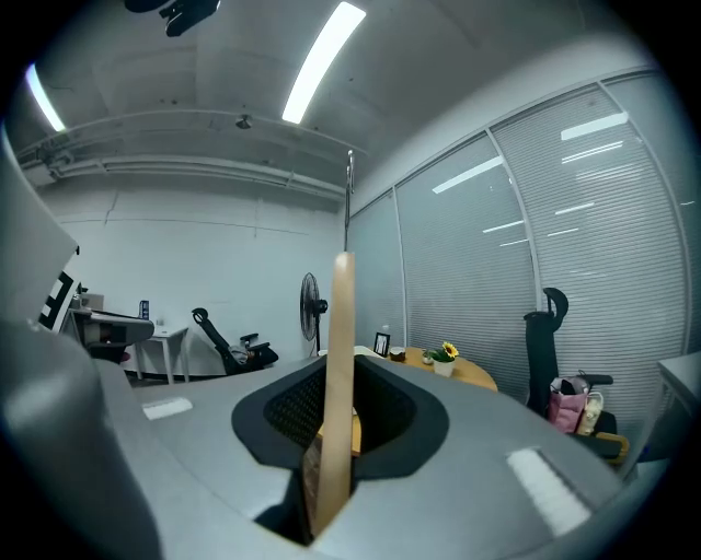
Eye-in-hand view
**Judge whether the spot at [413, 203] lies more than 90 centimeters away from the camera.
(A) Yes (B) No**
A

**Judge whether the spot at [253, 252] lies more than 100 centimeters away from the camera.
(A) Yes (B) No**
A

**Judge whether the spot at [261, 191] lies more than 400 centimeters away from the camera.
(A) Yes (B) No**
B

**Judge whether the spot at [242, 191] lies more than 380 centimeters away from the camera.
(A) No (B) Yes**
A

